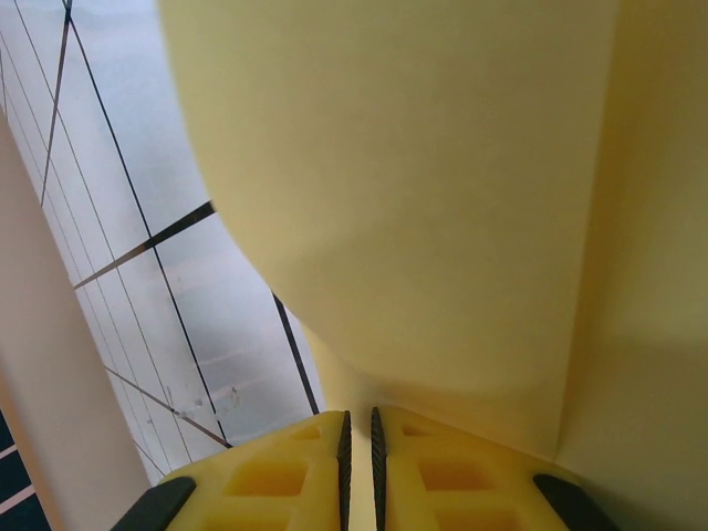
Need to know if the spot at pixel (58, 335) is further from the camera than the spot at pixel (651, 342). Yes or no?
Yes.
